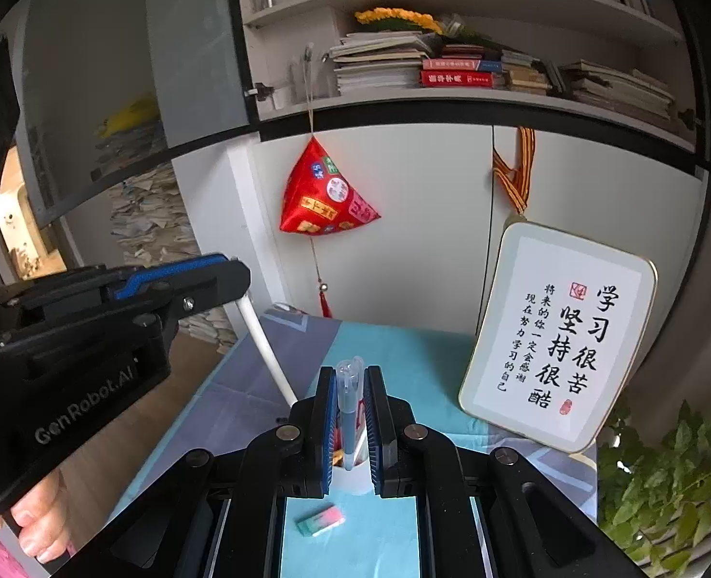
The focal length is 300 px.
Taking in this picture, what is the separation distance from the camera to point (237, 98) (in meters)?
0.53

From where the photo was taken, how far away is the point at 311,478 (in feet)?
0.21

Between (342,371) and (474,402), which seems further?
(474,402)

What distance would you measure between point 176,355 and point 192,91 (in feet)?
3.98

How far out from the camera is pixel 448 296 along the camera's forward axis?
0.66 metres

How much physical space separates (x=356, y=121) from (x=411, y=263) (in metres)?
0.32

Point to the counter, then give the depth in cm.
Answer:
(399, 354), 43.8 cm

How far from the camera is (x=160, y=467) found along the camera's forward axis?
0.29 metres

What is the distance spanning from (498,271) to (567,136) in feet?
1.13

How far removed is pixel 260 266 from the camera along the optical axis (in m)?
0.73

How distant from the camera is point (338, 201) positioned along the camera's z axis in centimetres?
52.2

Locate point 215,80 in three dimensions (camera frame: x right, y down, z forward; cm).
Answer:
(-29.2, -44.5, 46.3)

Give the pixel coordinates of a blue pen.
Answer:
(349,417)

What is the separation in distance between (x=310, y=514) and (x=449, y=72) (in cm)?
68.3

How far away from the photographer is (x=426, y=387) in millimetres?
381

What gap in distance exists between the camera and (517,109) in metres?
0.40

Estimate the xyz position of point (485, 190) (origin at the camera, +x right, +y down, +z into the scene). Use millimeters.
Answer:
(241, -184, 494)

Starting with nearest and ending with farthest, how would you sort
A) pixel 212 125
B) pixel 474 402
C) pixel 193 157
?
1. pixel 474 402
2. pixel 212 125
3. pixel 193 157
